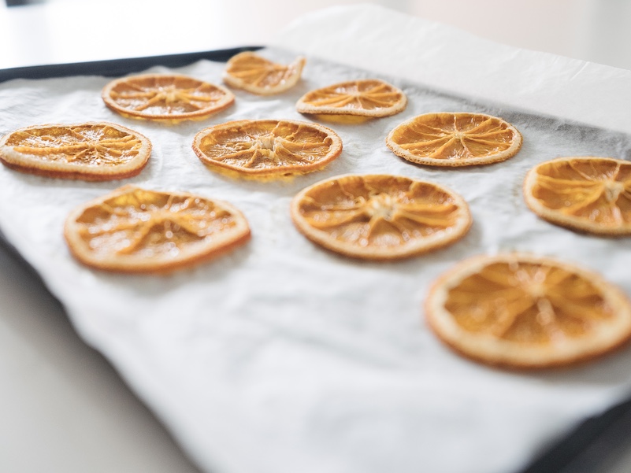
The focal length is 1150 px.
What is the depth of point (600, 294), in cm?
35.6
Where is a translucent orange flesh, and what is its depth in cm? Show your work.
Position in the image: (528, 302)
Edges: (447, 299), (614, 312)
Size in pixels = √((614 - 447)² + (312 - 299)²) = 168 px
True size ≈ 5.1 cm
Distance = focal length × true size / size in pixels = 1150 × 5.1 / 168 = 34.9 cm
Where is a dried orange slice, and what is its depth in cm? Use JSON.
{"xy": [529, 311], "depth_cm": 34.8}
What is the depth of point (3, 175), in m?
0.434
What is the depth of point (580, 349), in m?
0.329
